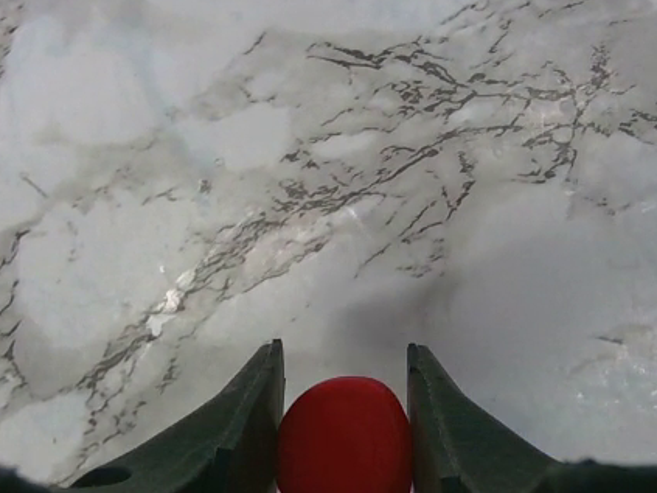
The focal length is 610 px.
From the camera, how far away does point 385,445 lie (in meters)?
0.125

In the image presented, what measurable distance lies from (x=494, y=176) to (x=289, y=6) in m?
0.073

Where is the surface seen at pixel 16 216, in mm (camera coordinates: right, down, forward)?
(-98, -9, 198)

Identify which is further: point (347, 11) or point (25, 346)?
point (25, 346)

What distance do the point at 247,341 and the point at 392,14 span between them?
0.332ft

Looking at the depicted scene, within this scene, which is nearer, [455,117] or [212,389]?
[455,117]

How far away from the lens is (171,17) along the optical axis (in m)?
0.181

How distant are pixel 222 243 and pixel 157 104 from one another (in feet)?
0.146

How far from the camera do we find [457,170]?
0.543 ft

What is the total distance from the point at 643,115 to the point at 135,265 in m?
0.150

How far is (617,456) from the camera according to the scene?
0.161 metres

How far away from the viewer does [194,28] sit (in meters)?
0.180

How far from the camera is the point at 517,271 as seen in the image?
164mm

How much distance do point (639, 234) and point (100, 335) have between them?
0.162 m

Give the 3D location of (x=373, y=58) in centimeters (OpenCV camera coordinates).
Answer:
(1.2, -5.1, 16.8)

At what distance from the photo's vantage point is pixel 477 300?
0.167m

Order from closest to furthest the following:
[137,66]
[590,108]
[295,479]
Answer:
1. [295,479]
2. [590,108]
3. [137,66]

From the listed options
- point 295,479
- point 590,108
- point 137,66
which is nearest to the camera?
point 295,479

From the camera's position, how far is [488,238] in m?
0.165

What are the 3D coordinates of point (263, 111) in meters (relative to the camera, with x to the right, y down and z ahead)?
(-0.018, -0.038, 0.177)

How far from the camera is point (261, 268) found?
0.181 m

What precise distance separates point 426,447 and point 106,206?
12.9 centimetres

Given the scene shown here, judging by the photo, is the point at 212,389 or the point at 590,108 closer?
the point at 590,108
